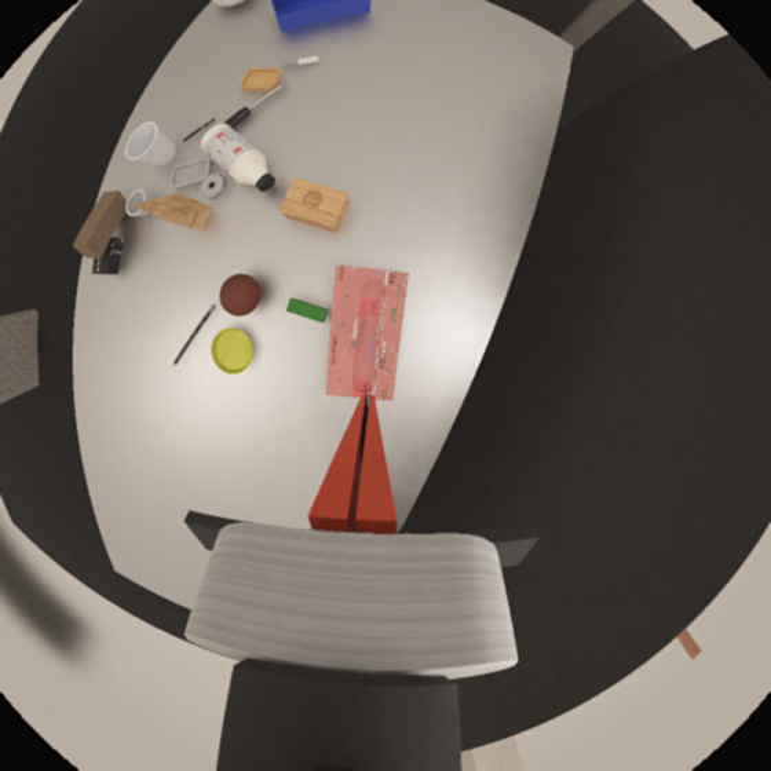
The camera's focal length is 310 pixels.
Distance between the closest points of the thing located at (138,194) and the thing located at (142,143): 2.0 inches
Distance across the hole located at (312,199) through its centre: 1.1 inches
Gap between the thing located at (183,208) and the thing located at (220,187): 0.4 inches
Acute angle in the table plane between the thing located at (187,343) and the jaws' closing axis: 45 deg
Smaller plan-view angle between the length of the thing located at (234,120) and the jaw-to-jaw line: 39 deg
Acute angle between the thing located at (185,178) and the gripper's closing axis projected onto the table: 1 deg
